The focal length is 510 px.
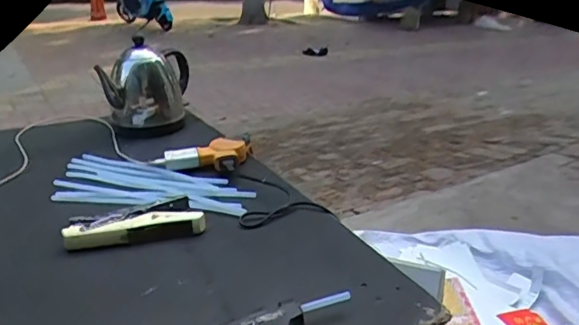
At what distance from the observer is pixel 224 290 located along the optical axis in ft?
1.79

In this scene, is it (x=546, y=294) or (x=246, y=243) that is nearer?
(x=246, y=243)

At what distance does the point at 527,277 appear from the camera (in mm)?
1359

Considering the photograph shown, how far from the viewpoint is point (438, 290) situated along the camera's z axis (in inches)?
25.78

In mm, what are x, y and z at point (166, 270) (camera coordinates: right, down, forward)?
(-139, 122, 580)

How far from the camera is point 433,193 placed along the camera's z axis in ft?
6.17

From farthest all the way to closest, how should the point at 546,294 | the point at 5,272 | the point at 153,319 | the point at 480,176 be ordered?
1. the point at 480,176
2. the point at 546,294
3. the point at 5,272
4. the point at 153,319

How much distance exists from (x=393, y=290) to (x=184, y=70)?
0.68 meters

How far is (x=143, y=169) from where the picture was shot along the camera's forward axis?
2.657ft

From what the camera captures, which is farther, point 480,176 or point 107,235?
point 480,176

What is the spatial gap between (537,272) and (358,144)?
1.29 m

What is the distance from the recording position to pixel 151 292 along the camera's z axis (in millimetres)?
544

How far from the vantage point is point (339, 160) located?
2.35 metres

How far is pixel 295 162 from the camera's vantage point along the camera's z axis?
2.22m

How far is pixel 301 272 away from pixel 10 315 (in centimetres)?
30.0

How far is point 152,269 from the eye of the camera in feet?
1.90

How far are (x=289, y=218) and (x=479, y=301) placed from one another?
80.5 cm

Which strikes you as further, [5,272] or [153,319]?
[5,272]

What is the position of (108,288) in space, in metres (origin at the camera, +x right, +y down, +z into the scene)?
(-0.195, 0.135, 0.550)

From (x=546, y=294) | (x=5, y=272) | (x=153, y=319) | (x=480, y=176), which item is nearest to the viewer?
(x=153, y=319)

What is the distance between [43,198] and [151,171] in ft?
0.51

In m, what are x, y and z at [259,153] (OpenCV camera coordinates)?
(-0.158, -0.045, 2.681)

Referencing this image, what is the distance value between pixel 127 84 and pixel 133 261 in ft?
1.52
